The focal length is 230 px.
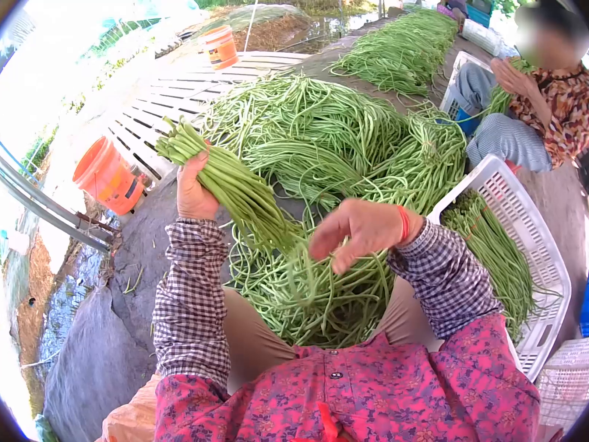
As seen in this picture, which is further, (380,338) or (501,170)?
(501,170)

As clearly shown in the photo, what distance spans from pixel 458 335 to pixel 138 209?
1.313m

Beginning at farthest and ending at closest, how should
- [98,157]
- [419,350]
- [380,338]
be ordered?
[98,157]
[380,338]
[419,350]

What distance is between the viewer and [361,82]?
1128mm

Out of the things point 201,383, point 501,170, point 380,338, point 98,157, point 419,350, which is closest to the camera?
point 201,383

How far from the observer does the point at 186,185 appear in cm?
27.3

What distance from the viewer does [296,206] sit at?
822 mm

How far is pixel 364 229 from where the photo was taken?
242 mm

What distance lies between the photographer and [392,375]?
20.9cm

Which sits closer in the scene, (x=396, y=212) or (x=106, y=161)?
(x=396, y=212)

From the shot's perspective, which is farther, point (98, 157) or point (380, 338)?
point (98, 157)

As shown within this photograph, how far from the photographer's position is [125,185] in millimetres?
929

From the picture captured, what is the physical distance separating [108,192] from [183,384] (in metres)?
1.108

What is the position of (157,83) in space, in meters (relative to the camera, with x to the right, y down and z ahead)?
(-1.674, -1.672, 2.000)

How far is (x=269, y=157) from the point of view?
0.787 metres

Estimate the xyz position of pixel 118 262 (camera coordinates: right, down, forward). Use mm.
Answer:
(-871, 207, 854)

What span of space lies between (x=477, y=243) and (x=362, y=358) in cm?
54.0

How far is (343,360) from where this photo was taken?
26.3 cm

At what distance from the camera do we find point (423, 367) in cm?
18.5

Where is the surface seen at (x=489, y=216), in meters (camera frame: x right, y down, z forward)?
(0.640, -0.012, 0.536)

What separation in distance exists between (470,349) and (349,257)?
0.195m

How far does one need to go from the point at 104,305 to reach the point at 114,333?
8.49 inches

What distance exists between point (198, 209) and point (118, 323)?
91.2 centimetres
